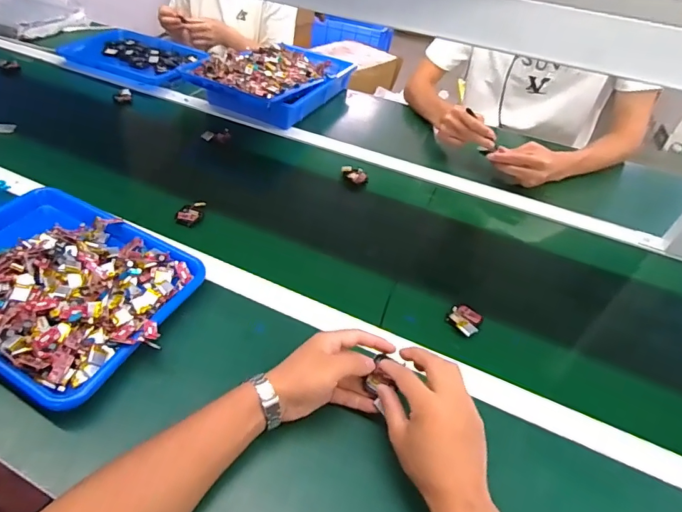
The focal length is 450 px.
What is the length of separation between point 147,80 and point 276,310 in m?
0.708

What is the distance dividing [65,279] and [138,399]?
176 mm

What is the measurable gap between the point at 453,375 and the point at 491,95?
2.781 ft

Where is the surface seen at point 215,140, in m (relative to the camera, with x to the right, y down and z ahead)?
(-0.248, -0.228, 0.845)

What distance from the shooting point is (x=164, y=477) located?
363mm

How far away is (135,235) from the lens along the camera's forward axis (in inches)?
23.75

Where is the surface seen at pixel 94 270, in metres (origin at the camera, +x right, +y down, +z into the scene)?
(-0.316, 0.019, 0.538)

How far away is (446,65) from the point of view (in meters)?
1.066

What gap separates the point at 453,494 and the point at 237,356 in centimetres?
27.7

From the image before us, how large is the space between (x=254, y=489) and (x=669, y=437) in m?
0.527

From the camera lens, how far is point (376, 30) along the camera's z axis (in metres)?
2.575

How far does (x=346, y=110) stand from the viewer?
114.6cm

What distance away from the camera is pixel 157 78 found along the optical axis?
98.2cm

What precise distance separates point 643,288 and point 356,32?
226.0 cm

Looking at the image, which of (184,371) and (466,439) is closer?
(466,439)

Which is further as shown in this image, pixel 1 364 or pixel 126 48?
pixel 126 48

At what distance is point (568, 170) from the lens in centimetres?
92.1

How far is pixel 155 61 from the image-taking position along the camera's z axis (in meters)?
1.023

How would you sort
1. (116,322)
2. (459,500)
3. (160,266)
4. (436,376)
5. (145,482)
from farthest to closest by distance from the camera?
(160,266) > (116,322) > (436,376) > (459,500) > (145,482)

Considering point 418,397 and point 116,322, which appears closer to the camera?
point 418,397

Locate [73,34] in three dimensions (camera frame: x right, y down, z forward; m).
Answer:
(-0.740, -0.612, 1.120)

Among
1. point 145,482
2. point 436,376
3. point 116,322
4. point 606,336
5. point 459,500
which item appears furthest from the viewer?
point 606,336

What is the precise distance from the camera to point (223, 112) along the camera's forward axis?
0.937 metres
